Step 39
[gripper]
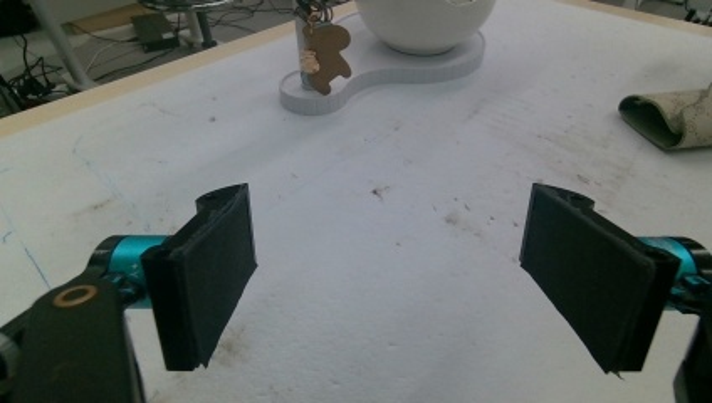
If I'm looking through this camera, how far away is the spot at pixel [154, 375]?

Around 16 cm.

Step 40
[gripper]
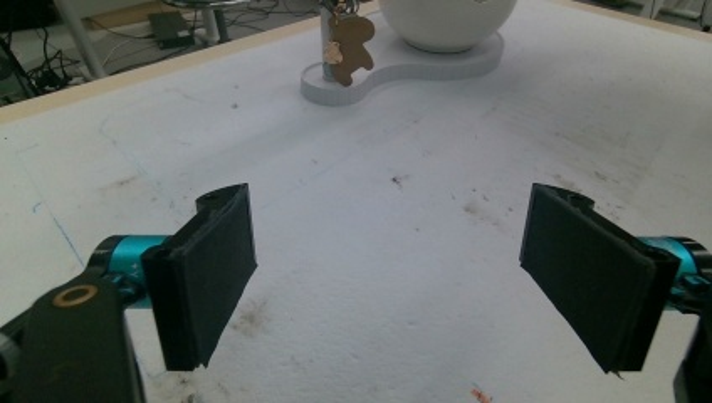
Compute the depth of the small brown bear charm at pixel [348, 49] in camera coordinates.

Close to 28 cm.

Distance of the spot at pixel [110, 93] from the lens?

Roughly 31 cm.

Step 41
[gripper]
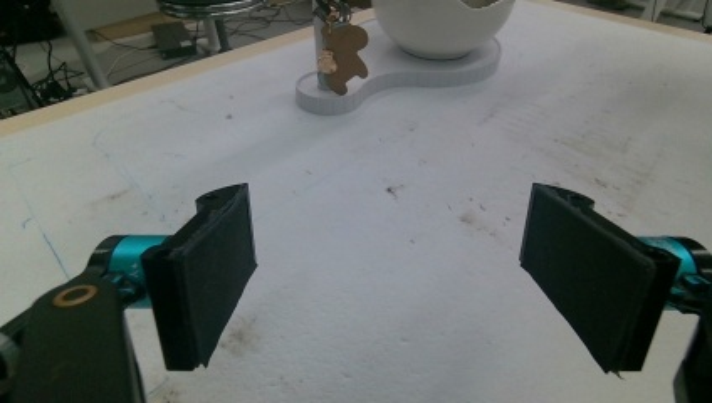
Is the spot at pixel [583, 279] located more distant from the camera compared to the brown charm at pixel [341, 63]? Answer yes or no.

No

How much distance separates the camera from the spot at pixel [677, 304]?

That's 7 cm.

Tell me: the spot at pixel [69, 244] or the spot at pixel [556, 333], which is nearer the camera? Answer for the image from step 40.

Going with the spot at pixel [556, 333].

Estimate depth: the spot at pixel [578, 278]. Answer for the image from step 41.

The spot at pixel [578, 278] sits about 8 cm away.

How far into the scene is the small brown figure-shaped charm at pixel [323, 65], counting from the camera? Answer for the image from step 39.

The small brown figure-shaped charm at pixel [323, 65] sits about 28 cm away.

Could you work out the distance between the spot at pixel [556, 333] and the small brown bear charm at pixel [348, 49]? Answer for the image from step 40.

It's about 24 cm.

